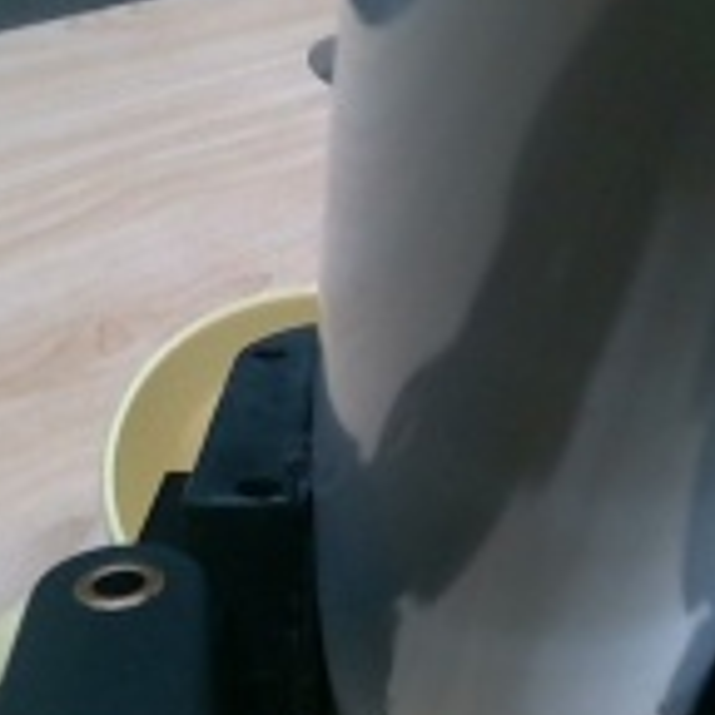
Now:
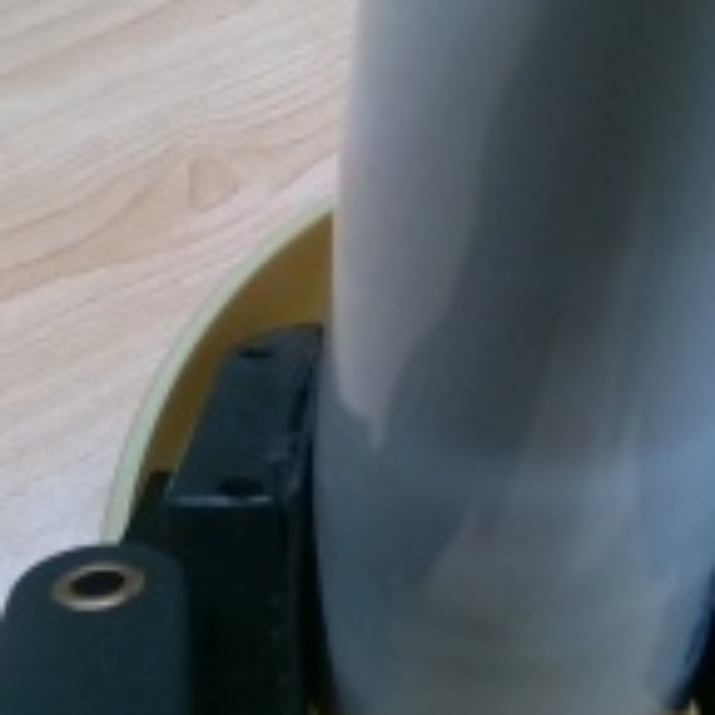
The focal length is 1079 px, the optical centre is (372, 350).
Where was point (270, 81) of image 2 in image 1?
[155, 269]
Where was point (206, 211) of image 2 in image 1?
[109, 355]
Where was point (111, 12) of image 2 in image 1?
[39, 219]
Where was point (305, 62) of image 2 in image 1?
[179, 256]
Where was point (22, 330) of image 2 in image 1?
out of view
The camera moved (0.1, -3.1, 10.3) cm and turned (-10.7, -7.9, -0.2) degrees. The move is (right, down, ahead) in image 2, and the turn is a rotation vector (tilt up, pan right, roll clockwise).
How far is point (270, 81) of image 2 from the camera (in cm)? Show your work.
Match in image 1: (155, 269)
Lens distortion: small
Corrected for the turn = (155, 269) rotated by (10.7, 7.9, 0.2) degrees = (303, 64)
Shift in x = 303 − 270 = 33 px
Pixels from centre = 303 − 372 = -69 px
Depth = (focal length × move right − pixels from centre × move ahead) / shift = (1079 × 0.1 − (-69) × 10.3) / 33 = (107.9 − (-710.7)) / 33 = 818.6 / 33 = 24.8 cm
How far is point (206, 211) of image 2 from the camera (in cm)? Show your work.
Match in image 1: (109, 355)
Lens distortion: small
Corrected for the turn = (109, 355) rotated by (10.7, 7.9, 0.2) degrees = (260, 153)
Shift in y = 153 − 211 = -58 px
Pixels from centre = 153 − 350 = -197 px
Depth = (focal length × move down − pixels from centre × move ahead) / shift = (1079 × (-3.1) − (-197) × 10.3) / (-58) = (-3344.9 − (-2029.1)) / (-58) = -1315.8 / (-58) = 22.7 cm
